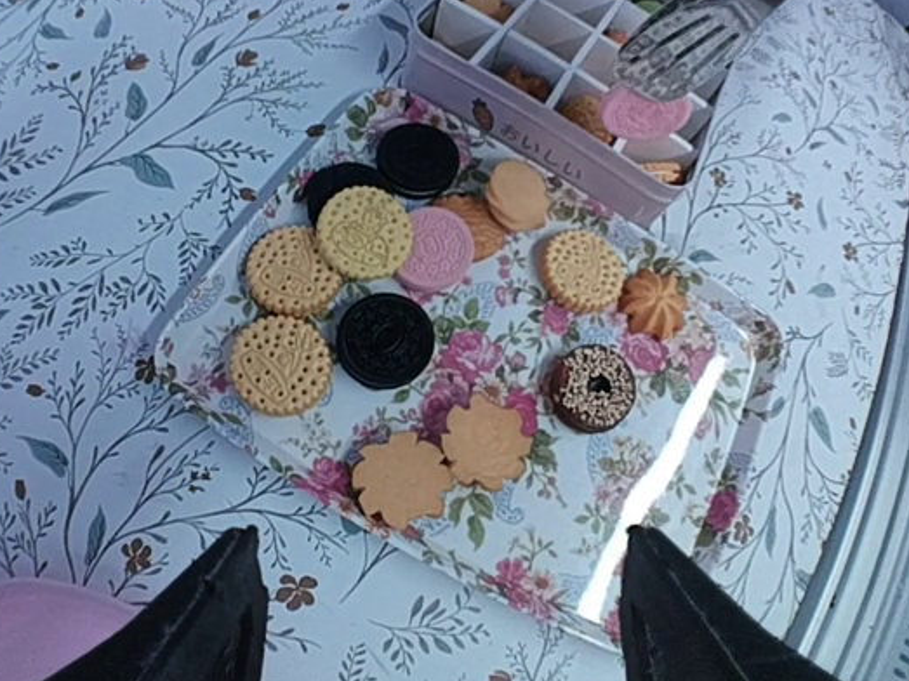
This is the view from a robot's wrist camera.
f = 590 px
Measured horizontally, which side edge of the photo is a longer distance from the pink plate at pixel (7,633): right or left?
Right.
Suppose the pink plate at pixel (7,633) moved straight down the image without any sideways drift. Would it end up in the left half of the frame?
Yes.
